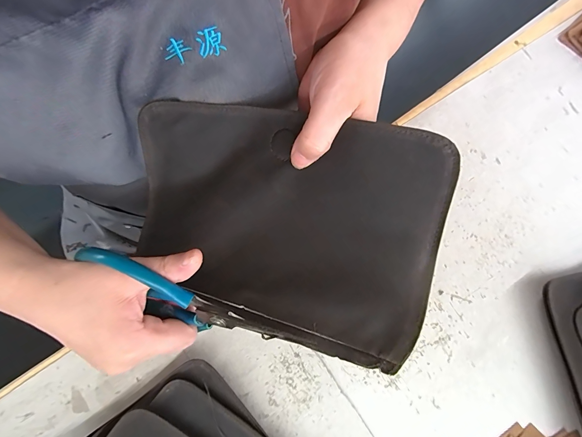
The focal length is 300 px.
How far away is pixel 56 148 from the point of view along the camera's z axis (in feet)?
0.65

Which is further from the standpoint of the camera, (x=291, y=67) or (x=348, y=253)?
(x=291, y=67)

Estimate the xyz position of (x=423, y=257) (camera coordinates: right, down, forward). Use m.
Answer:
(0.083, 0.025, 0.189)

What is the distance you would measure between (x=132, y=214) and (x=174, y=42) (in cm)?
21.1

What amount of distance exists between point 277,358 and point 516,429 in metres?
0.23

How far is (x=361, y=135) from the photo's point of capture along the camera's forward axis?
19.0 cm

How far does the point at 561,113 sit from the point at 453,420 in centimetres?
35.8

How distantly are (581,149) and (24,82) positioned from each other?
51.1cm

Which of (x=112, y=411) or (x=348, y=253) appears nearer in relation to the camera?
(x=348, y=253)

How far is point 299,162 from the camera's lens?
8.09 inches

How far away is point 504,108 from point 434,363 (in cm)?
29.5

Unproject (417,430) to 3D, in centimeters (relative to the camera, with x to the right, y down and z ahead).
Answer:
(11.9, 19.9, 28.2)

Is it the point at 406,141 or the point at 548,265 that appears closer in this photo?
the point at 406,141

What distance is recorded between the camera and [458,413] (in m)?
0.28

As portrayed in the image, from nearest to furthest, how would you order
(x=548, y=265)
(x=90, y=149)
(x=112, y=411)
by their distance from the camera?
(x=90, y=149)
(x=112, y=411)
(x=548, y=265)

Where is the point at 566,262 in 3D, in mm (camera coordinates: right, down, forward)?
(289, 46, 315)

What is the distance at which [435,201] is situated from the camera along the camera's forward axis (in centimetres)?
18.5

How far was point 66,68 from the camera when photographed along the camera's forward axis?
0.18 meters

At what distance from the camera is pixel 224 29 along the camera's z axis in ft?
0.60

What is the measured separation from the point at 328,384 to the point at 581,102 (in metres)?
0.42

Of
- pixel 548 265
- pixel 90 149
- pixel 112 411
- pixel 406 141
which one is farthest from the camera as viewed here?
pixel 548 265

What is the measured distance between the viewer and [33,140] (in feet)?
0.63

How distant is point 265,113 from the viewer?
0.693ft
